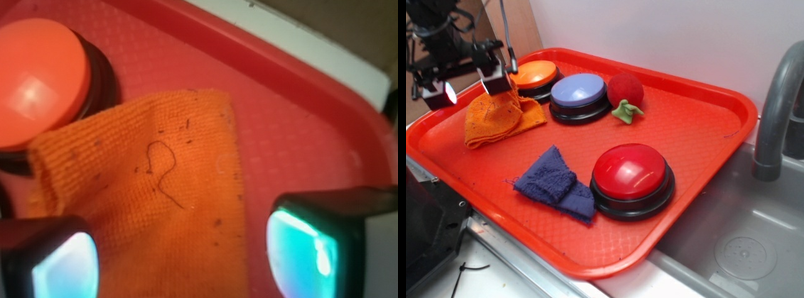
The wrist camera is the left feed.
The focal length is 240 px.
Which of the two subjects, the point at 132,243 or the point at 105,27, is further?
the point at 105,27

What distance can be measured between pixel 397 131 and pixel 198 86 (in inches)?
5.22

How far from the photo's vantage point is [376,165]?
12.9 centimetres

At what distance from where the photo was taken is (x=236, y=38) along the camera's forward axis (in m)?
0.137

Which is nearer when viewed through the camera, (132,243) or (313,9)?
(132,243)

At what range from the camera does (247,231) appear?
0.404ft

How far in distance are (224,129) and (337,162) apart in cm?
6.9

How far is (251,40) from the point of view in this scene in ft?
0.448

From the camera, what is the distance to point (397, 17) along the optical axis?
132mm

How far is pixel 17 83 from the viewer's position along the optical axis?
9.4cm

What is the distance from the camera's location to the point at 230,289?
4.25 inches

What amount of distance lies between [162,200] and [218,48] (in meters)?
0.097

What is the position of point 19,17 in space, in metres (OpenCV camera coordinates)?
(-0.126, -0.093, 0.146)

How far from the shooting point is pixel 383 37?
0.148 m

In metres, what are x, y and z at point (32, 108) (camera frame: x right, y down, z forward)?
(-0.071, -0.017, 0.093)

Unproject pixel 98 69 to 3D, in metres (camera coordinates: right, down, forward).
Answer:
(-0.050, -0.040, 0.113)

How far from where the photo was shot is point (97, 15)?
15.0cm

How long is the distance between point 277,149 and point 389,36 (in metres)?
0.110

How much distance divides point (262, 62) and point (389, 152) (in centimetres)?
8.5

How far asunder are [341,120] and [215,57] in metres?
0.084
